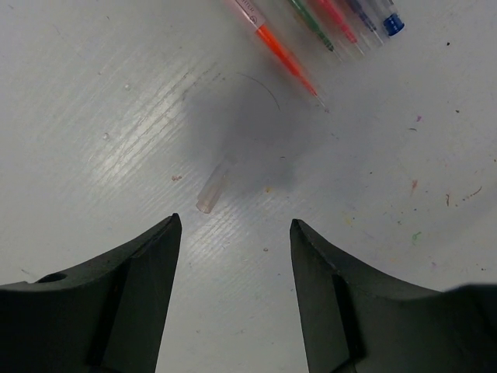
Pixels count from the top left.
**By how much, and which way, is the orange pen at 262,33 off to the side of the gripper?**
right 1.3 centimetres

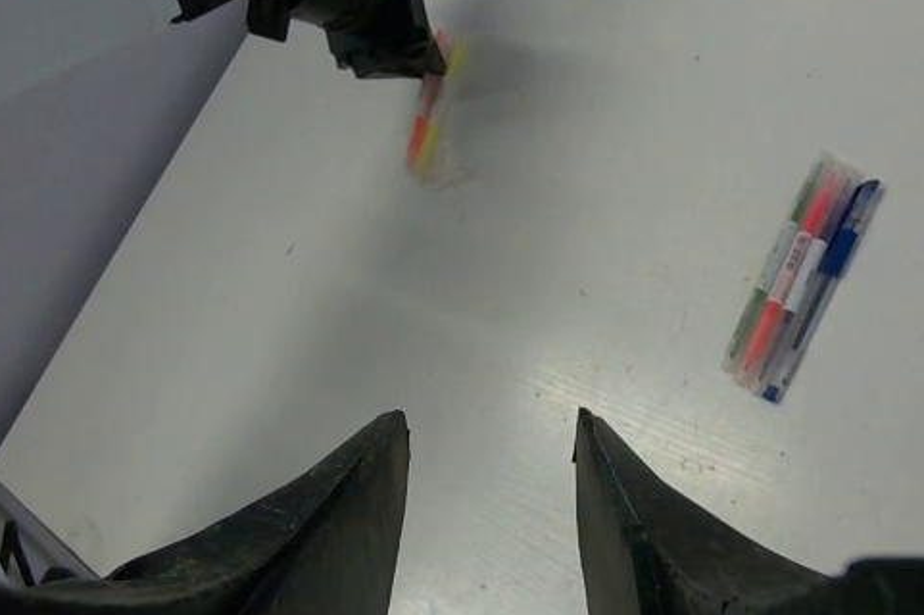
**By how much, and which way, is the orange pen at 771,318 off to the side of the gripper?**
right 15.9 centimetres

